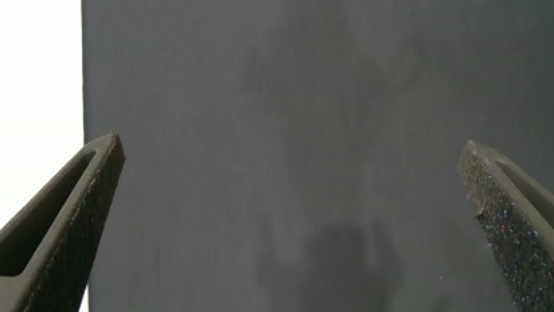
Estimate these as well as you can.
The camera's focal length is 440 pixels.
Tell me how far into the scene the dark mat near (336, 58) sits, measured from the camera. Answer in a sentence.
That's 17.8 inches.
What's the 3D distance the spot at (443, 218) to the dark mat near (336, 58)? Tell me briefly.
~7.5 inches
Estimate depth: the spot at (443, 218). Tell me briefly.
Looks like 16.7 inches.
